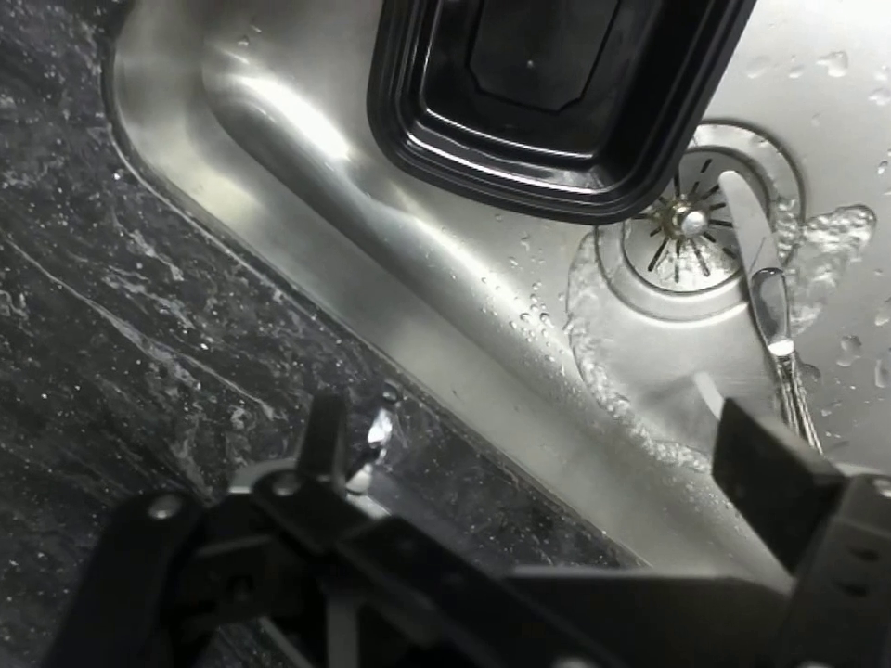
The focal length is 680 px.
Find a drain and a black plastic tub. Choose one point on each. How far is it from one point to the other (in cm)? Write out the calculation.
Drain: pixel (686, 222), depth: about 40.0 cm
Black plastic tub: pixel (551, 111), depth: about 35.6 cm
Offset in the image plane: about 10.1 cm
Depth offset = 40.0 - 35.6 = 4.4 cm
Total distance = sqrt(offset in the image plane^2 + depth offset^2) = sqrt(10.1^2 + 4.4^2) = 11.0 cm
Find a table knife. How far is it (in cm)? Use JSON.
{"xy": [770, 297], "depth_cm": 40.3}
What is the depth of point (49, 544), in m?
0.251
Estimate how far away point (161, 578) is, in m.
0.091
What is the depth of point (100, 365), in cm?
26.9
